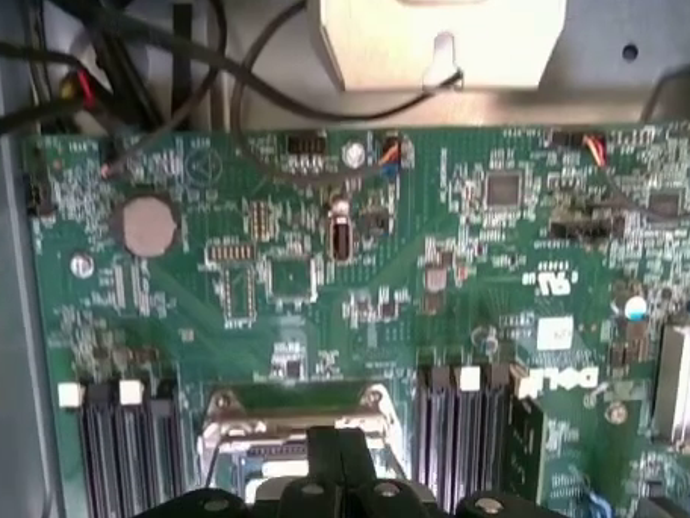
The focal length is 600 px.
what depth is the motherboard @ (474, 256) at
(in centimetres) The depth is 21.8 cm.
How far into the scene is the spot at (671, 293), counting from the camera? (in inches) Maybe 9.0 in.
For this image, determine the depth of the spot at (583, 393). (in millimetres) The depth is 235 mm.
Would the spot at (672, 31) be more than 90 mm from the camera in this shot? yes
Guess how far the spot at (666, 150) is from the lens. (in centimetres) The camera is 21.8 cm from the spot at (666, 150).
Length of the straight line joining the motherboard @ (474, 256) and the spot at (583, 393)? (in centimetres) Best guess: 7.1 cm.
